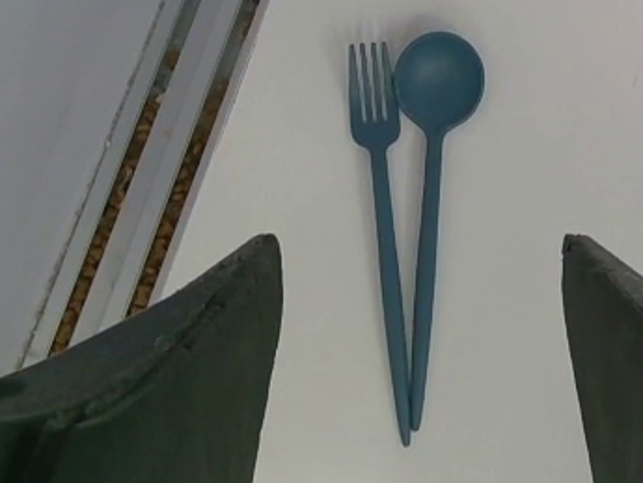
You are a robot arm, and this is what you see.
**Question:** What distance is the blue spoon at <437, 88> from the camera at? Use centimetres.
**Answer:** Maybe 32.3 cm.

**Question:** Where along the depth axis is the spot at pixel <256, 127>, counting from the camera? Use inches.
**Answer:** 13.6 in.

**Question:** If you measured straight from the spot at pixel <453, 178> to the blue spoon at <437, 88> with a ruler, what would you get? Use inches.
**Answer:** 1.7 in or so.

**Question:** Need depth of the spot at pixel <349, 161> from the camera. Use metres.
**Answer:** That's 0.339 m.

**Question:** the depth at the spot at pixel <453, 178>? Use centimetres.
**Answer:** Around 33.4 cm.

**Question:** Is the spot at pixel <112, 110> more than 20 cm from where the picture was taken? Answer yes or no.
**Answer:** yes

